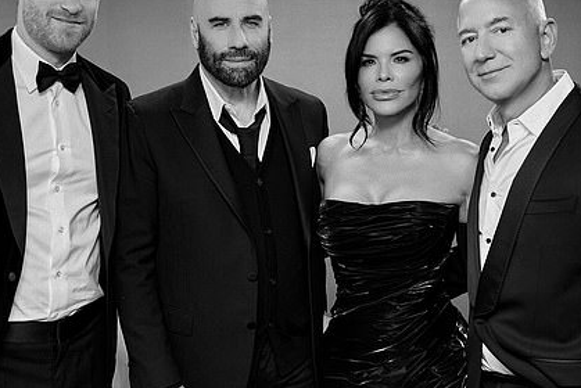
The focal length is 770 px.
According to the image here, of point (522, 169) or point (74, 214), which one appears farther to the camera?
point (74, 214)

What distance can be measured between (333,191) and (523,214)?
0.72 metres

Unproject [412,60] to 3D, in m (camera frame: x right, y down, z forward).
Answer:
(0.34, -0.37, 2.13)

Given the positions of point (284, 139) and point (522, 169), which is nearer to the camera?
point (522, 169)

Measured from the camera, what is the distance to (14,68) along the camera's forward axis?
200 centimetres

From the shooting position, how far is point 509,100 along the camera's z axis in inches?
67.7

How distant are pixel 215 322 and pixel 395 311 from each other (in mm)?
475

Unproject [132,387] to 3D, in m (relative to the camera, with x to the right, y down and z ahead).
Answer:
(-0.40, 0.49, 1.95)

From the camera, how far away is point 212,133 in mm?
1983

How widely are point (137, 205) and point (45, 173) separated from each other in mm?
238

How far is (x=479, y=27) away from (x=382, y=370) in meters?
0.93

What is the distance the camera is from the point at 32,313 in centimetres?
193

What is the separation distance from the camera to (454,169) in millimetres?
2128

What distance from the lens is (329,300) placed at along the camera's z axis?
4914 mm

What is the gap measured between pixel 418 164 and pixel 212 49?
654mm

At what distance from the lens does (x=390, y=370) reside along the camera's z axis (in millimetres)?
2039

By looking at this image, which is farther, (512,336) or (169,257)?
(169,257)

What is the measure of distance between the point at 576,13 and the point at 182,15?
8.28ft

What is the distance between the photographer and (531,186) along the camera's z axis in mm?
1579

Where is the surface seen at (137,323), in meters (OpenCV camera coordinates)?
(-0.38, 0.33, 1.95)

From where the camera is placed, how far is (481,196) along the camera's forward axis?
70.0 inches
